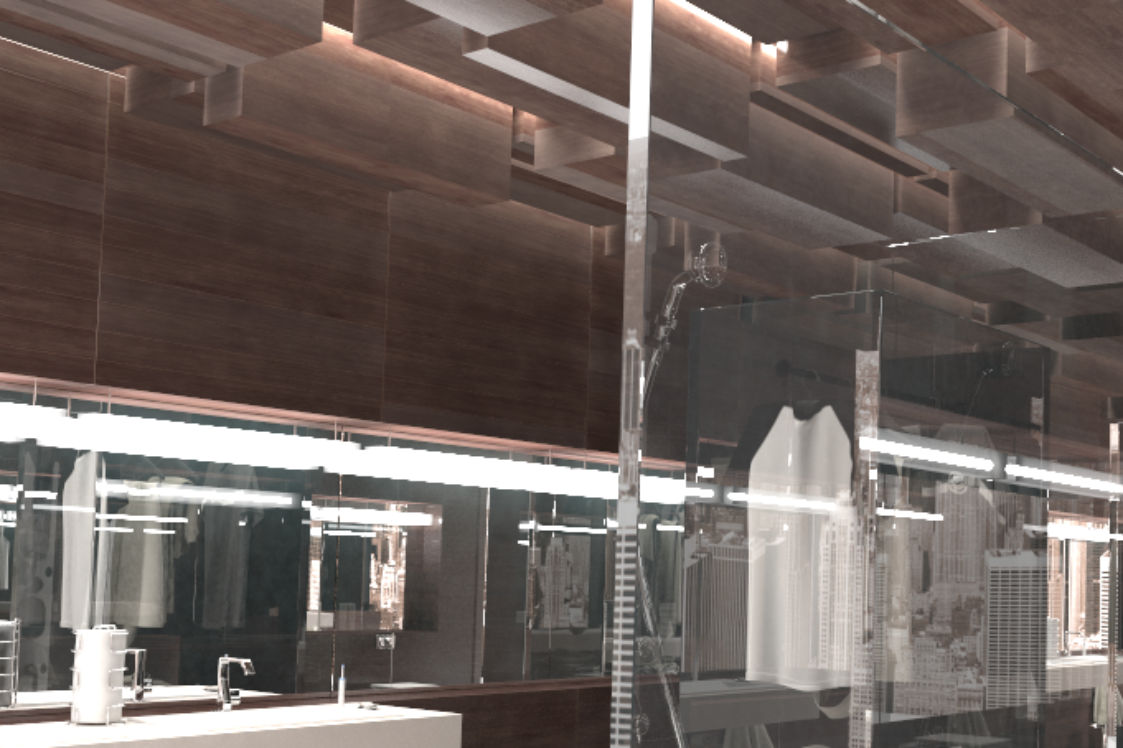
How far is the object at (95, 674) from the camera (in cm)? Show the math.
Edges: (101, 624), (97, 724)
True size ≈ 26.8 cm
Size in pixels = √((101 - 97)² + (724 - 624)²) = 100 px
Focal length ≈ 1460 px
Distance from the camera = focal length · true size / size in pixels = 1460 · 26.8 / 100 = 391.3 cm
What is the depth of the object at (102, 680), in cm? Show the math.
Edges: (101, 625), (95, 724)
True size ≈ 26.6 cm
Size in pixels = √((101 - 95)² + (724 - 625)²) = 99 px
Distance from the camera = focal length · true size / size in pixels = 1460 · 26.6 / 99 = 392.3 cm
